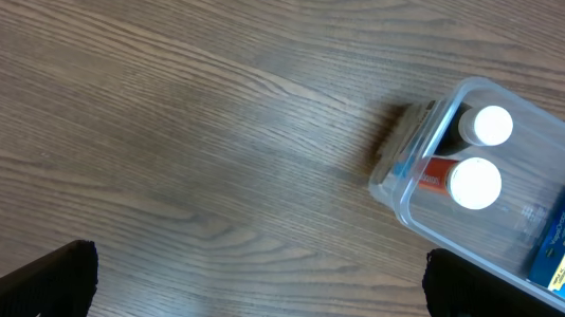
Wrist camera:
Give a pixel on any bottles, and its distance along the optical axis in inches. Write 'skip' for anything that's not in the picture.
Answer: (475, 183), 9 in
